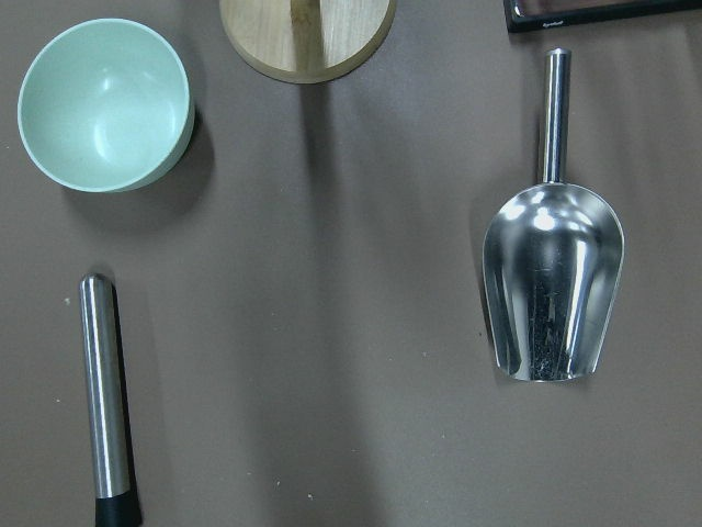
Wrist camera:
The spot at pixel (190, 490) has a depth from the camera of 40.0 centimeters.
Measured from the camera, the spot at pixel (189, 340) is 41.1 centimeters away.
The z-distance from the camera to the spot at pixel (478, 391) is 38.8 centimeters.
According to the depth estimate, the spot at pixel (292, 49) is 41.5 centimeters from the camera.
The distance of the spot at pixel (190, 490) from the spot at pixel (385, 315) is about 20.7 centimeters.
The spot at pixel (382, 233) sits 40.5 centimeters from the camera.
